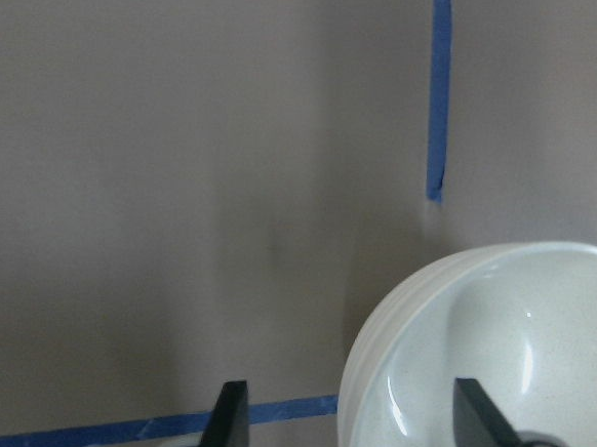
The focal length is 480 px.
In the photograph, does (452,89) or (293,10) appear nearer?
(293,10)

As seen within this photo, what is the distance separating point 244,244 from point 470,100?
0.455ft

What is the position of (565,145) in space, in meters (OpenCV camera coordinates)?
(0.150, -0.044, 0.262)

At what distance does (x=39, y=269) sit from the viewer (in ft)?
0.717

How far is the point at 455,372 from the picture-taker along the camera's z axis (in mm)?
245

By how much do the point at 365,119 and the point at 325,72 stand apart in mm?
30

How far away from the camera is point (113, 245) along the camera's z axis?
22.3 cm

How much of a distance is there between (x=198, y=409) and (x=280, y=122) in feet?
0.491

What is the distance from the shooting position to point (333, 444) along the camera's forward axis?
26.0cm

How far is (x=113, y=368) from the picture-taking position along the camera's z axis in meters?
0.231

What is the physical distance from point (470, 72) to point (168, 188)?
0.535 feet

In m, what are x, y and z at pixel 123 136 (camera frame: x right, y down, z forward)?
(-0.079, -0.039, 0.217)

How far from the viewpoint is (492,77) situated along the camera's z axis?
0.248 m

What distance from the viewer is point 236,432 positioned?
13.1cm

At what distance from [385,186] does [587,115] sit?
0.126 m

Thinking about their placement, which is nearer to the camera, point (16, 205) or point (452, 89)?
point (16, 205)

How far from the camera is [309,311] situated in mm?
246

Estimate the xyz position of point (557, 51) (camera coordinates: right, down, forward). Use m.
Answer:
(0.140, -0.093, 0.254)

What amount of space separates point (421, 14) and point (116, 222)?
178 millimetres

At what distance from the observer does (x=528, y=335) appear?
0.251 meters

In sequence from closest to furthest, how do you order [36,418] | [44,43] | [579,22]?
1. [44,43]
2. [36,418]
3. [579,22]

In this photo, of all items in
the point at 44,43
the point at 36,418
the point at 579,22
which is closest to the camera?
the point at 44,43

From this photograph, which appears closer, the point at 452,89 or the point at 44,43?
the point at 44,43
